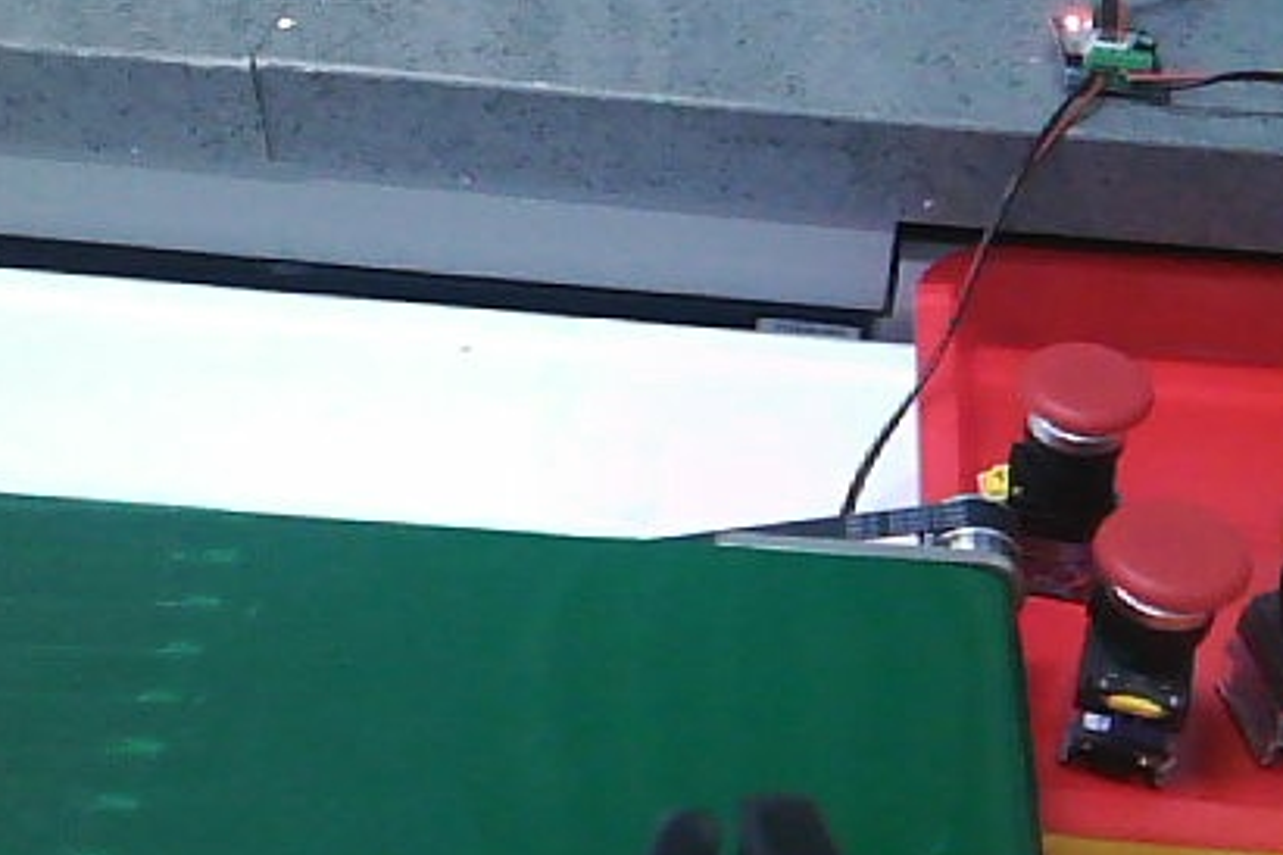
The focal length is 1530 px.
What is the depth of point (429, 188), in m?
0.542
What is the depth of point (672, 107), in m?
0.507
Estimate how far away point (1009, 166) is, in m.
0.509
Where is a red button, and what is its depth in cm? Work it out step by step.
Location: (1172, 556)
Edge pixels: (1106, 523), (1240, 590)
Span in pixels = √((1240 - 1106)² + (590 - 523)²) = 150 px
True span ≈ 3.6 cm
Depth = focal length × true span / span in pixels = 1530 × 3.6 / 150 = 36.7 cm
